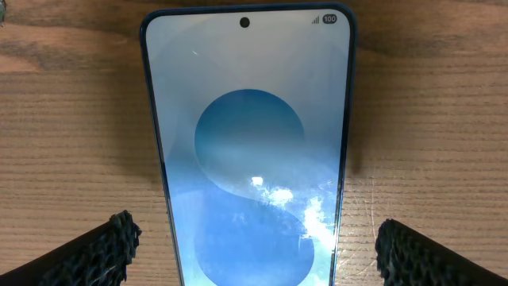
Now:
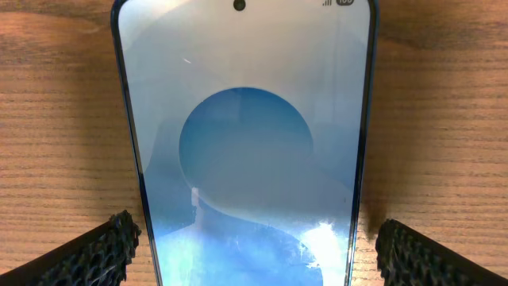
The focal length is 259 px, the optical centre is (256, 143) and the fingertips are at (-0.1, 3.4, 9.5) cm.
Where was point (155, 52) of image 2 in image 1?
[175, 61]
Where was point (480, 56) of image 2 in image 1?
[443, 63]
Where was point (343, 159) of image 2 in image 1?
[329, 148]
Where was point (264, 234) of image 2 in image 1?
[264, 210]
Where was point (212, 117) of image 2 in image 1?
[221, 113]
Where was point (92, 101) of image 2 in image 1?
[120, 100]
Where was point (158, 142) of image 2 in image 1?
[177, 135]
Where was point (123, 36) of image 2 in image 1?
[149, 47]
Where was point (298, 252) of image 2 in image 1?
[292, 225]
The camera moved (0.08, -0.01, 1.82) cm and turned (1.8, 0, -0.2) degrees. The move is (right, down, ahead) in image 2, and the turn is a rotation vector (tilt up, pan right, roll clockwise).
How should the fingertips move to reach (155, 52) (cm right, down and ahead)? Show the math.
In image 1: (175, 61)
Lens distortion: small
Without the rotation = (175, 61) rotated by (-1.8, 0, 0.2) degrees = (176, 70)
Disparity in x = 176 - 155 = 21 px
Pixels from centre = 176 - 256 = -80 px
Depth = (focal length * move right - pixels from centre * move ahead) / disparity = (259 * 0.08 - (-80) * 1.82) / 21 = (20.72 - (-145.6)) / 21 = 166.32 / 21 = 7.9 cm
Right of the camera = (x - centre x) * depth / focal length = (155 - 256) * 7.9 / 259 = -3.1 cm
Down from the camera = (y - centre y) * depth / focal length = (52 - 143) * 7.9 / 259 = -2.8 cm
From the fingertips = (right, down, depth) - fingertips = (-3.1, -2.8, 7.9) - (-0.1, 3.4, 9.5) = (-3.0, -6.2, -1.6) cm
Between the fingers? no
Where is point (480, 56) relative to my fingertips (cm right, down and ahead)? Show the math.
In image 1: (443, 63)
Lens distortion: small
Without the rotation = (443, 63) rotated by (-1.8, 0, 0.2) degrees = (442, 72)
Disparity in x = 442 - 480 = -38 px
Pixels from centre = 442 - 256 = 186 px
Depth = (focal length * move right - pixels from centre * move ahead) / disparity = (259 * 0.08 - 186 * 1.82) / (-38) = (20.72 - 338.52) / (-38) = -317.8 / (-38) = 8.4 cm
Right of the camera: about 7.4 cm
Down from the camera: about -2.8 cm
From the fingertips = (right, down, depth) - fingertips = (7.4, -2.8, 8.4) - (-0.1, 3.4, 9.5) = (7.5, -6.2, -1.1) cm
Between the fingers? no
